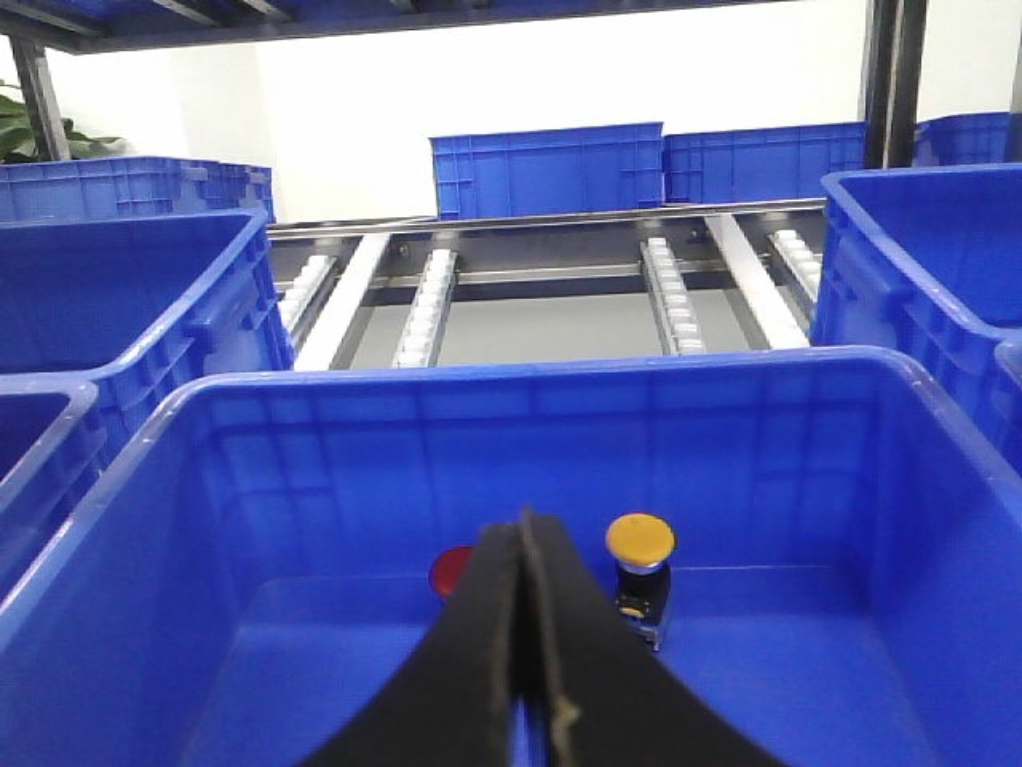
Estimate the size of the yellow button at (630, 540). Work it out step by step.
Real size ≈ 3.8 cm
Edges: (606, 540), (674, 540)
Size in pixels = 674 - 606 = 68 px
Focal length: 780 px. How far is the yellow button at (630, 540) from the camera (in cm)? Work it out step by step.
Distance from the camera = focal length × real size / size in pixels = 780 × 3.8 / 68 = 43.6 cm
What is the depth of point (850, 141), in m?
1.62
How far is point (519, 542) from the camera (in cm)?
10.5
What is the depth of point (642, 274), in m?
1.07
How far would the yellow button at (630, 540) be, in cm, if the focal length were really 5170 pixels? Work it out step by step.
Distance from the camera = focal length × real size / size in pixels = 5170 × 3.8 / 68 = 288.9 cm
